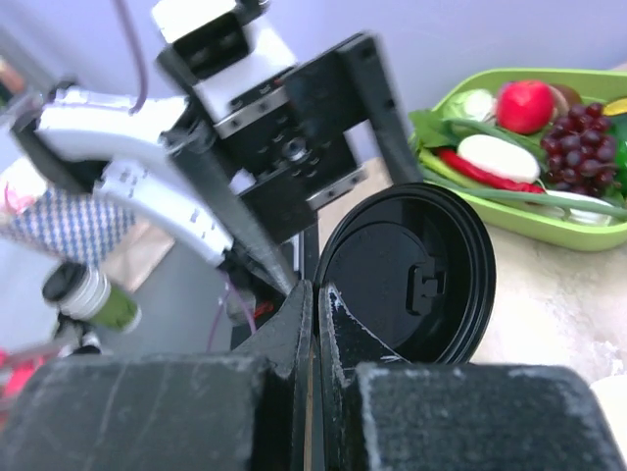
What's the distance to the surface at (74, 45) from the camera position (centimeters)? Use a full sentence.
The surface at (74, 45) has a depth from the camera of 65.2 centimeters.
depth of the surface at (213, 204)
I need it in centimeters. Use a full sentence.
The surface at (213, 204) appears at a camera distance of 22.5 centimeters.
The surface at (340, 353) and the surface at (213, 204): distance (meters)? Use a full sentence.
The actual distance between the surface at (340, 353) and the surface at (213, 204) is close to 0.167 meters.
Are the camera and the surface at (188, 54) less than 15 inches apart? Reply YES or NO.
YES
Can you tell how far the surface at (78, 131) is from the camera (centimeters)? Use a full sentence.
From the viewpoint of this photo, the surface at (78, 131) is 40.1 centimeters away.
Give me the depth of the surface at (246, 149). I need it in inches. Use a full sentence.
The surface at (246, 149) appears at a camera distance of 9.8 inches.
